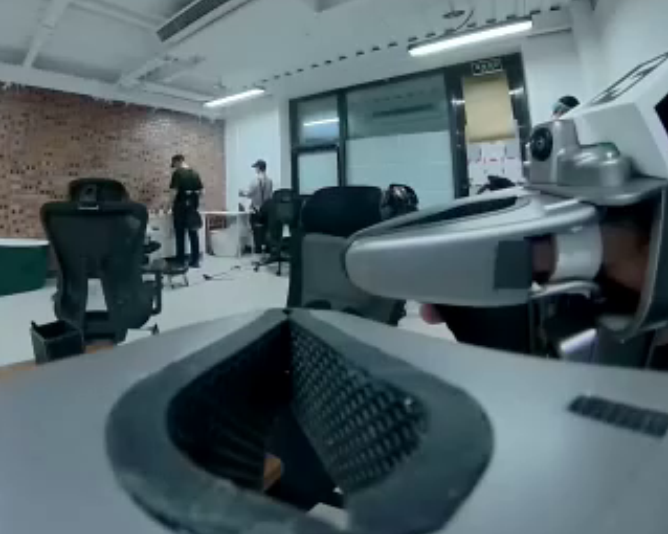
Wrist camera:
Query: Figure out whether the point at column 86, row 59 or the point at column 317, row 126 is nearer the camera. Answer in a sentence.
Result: The point at column 86, row 59 sits closer.
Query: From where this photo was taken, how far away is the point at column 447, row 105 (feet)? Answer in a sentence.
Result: The depth is 12.7 feet.
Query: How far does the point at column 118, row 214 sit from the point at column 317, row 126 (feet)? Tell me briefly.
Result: About 13.4 feet.
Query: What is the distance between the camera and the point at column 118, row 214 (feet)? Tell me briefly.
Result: Looks like 4.2 feet.
